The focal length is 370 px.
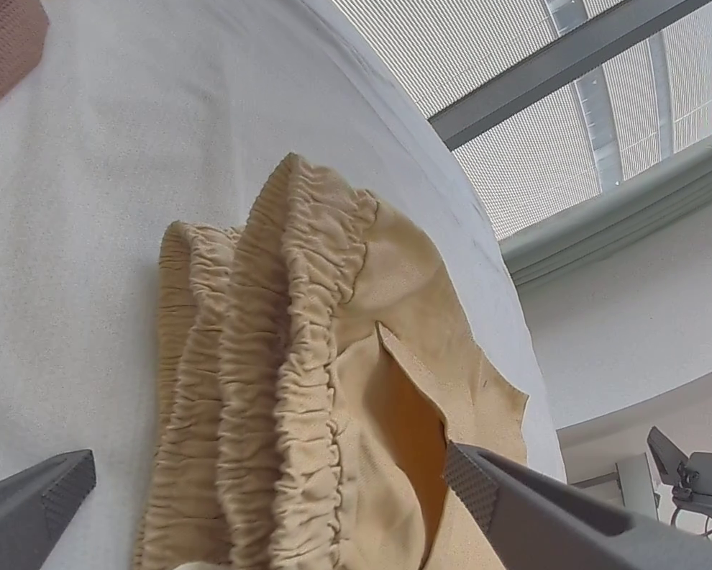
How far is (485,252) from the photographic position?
0.92m

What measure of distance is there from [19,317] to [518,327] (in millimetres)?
991

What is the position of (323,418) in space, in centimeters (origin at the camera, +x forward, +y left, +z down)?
(8.8, 0.7, 3.2)

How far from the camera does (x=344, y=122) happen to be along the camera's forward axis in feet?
1.17

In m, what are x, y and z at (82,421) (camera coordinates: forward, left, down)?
(0.079, 0.071, 0.038)

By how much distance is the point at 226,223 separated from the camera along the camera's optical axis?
0.523ft

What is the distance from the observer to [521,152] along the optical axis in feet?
4.95

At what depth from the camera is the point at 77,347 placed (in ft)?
0.28

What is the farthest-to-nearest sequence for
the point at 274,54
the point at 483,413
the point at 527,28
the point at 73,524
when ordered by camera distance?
the point at 527,28, the point at 483,413, the point at 274,54, the point at 73,524

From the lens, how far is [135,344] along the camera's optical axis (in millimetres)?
102

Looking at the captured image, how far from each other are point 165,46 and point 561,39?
158.6 cm

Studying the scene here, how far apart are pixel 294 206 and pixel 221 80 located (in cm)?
16.4

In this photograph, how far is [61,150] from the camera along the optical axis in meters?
0.10

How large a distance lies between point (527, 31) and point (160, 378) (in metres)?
1.60

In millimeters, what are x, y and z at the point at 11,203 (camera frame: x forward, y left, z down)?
(77, 99, -24)

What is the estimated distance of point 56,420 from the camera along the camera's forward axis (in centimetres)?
7.2

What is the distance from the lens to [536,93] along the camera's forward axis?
4.151 feet

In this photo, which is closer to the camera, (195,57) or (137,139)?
(137,139)

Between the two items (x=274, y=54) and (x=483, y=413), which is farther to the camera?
(x=483, y=413)

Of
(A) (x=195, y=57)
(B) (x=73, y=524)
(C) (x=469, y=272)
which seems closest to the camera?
(B) (x=73, y=524)

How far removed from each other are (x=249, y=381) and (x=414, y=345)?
0.14 metres

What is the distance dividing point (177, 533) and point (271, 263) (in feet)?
0.25

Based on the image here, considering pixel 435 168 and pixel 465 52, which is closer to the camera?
pixel 435 168
